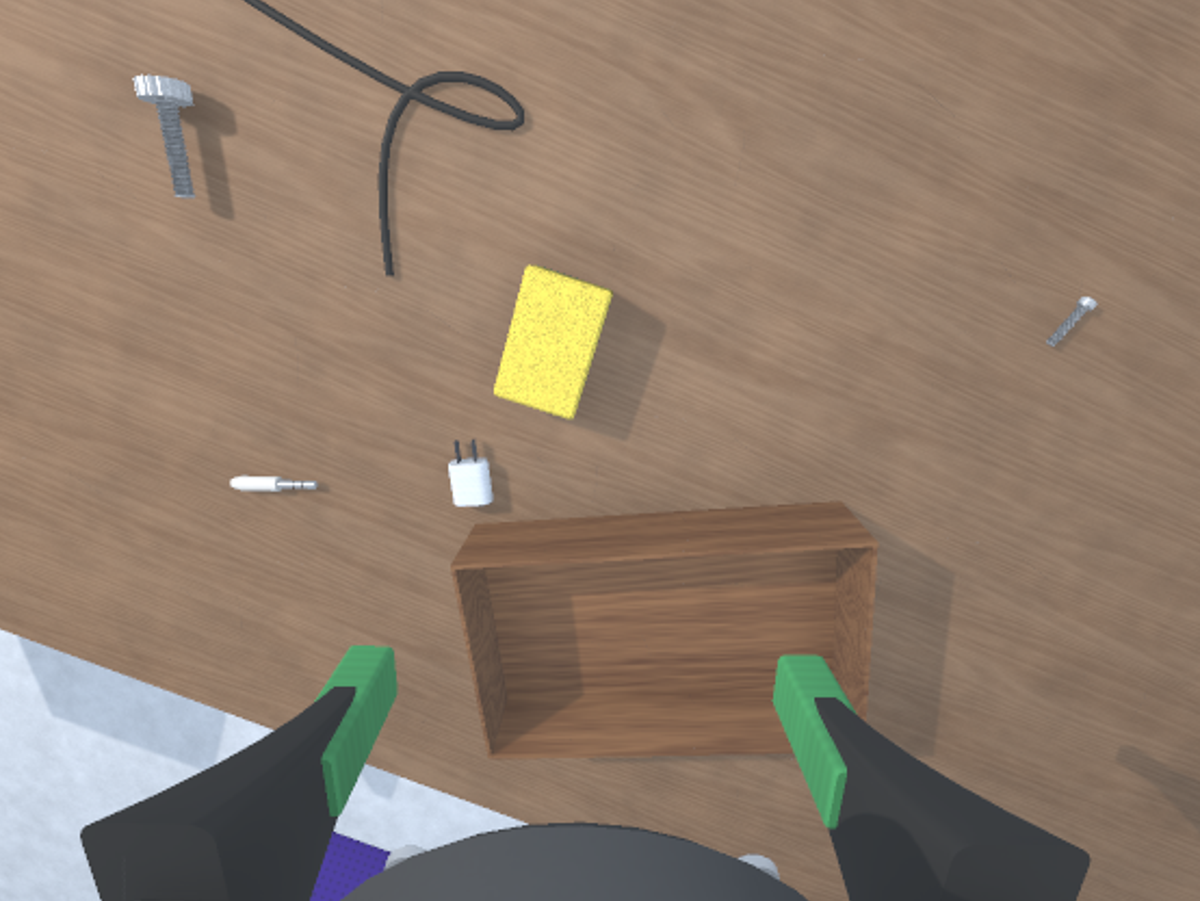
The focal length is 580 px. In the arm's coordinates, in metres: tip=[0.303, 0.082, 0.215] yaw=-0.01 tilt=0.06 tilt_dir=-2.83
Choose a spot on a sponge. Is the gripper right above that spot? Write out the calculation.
Sponge: at (551, 341)
Spot straight below the gripper: (617, 382)
Gap right in the picture: about -0.043 m
Gap up in the picture: about 0.032 m
Picture right, in the arm's axes = (cos(yaw), sin(yaw)) = (cos(-0.01), sin(-0.01)) = (1.000, -0.010)
Picture up, in the arm's axes = (-sin(yaw), cos(yaw)) = (0.010, 1.000)
Move = gap right * picture right + gap up * picture up = -0.043 * (1.000, -0.010) + 0.032 * (0.010, 1.000) = (-0.043, 0.032) m
Goal = tip + move = (0.303, 0.082) + (-0.043, 0.032) = (0.260, 0.114) m
Length of the move = sqrt((-0.043)^2 + 0.032^2) = 0.054 m
Lined up (within 0.02 m)? 0.054 >= 0.02, so no
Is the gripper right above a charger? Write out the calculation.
Charger: at (471, 479)
Spot straight below the gripper: (617, 382)
Gap right in the picture: about -0.105 m
Gap up in the picture: about -0.072 m
Picture right, in the arm's axes = (cos(yaw), sin(yaw)) = (cos(-0.01), sin(-0.01)) = (1.000, -0.010)
Picture up, in the arm's axes = (-sin(yaw), cos(yaw)) = (0.010, 1.000)
Move = gap right * picture right + gap up * picture up = -0.105 * (1.000, -0.010) + (-0.072) * (0.010, 1.000) = (-0.106, -0.071) m
Goal = tip + move = (0.303, 0.082) + (-0.106, -0.071) = (0.197, 0.011) m
Length of the move = sqrt((-0.106)^2 + (-0.071)^2) = 0.128 m
Lined up (within 0.02 m)? 0.128 >= 0.02, so no
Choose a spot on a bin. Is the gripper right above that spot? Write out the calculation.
Bin: at (659, 627)
Spot straight below the gripper: (617, 382)
Gap right in the picture: about 0.041 m
Gap up in the picture: about -0.199 m
Picture right, in the arm's axes = (cos(yaw), sin(yaw)) = (cos(-0.01), sin(-0.01)) = (1.000, -0.010)
Picture up, in the arm's axes = (-sin(yaw), cos(yaw)) = (0.010, 1.000)
Move = gap right * picture right + gap up * picture up = 0.041 * (1.000, -0.010) + (-0.199) * (0.010, 1.000) = (0.039, -0.199) m
Goal = tip + move = (0.303, 0.082) + (0.039, -0.199) = (0.342, -0.117) m
Length of the move = sqrt(0.039^2 + (-0.199)^2) = 0.203 m
Lined up (within 0.02 m)? 0.203 >= 0.02, so no
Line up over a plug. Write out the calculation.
Plug: at (269, 484)
Spot straight below the gripper: (617, 382)
Gap right in the picture: about -0.264 m
Gap up in the picture: about -0.085 m
Picture right, in the arm's axes = (cos(yaw), sin(yaw)) = (cos(-0.01), sin(-0.01)) = (1.000, -0.010)
Picture up, in the arm's axes = (-sin(yaw), cos(yaw)) = (0.010, 1.000)
Move = gap right * picture right + gap up * picture up = -0.264 * (1.000, -0.010) + (-0.085) * (0.010, 1.000) = (-0.265, -0.082) m
Goal = tip + move = (0.303, 0.082) + (-0.265, -0.082) = (0.038, 0.000) m
Length of the move = sqrt((-0.265)^2 + (-0.082)^2) = 0.277 m
Lined up already (within 0.02 m)? 0.277 >= 0.02, so no
